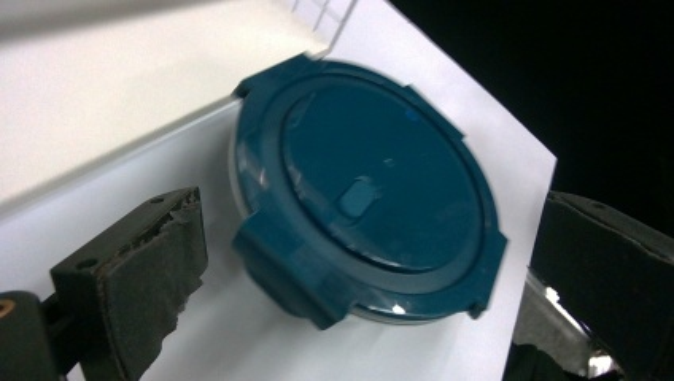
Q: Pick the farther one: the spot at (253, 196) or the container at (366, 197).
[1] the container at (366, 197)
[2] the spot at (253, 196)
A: 1
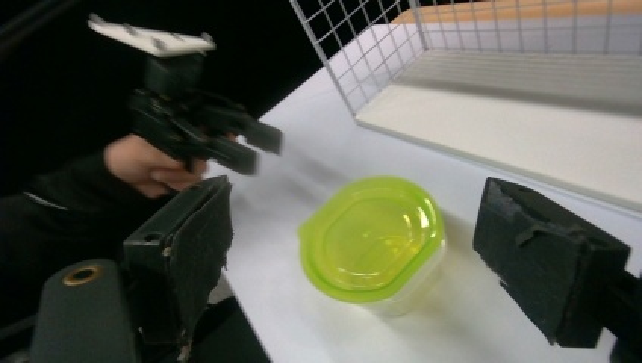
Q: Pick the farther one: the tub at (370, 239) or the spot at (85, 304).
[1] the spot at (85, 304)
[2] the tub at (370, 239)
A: 2
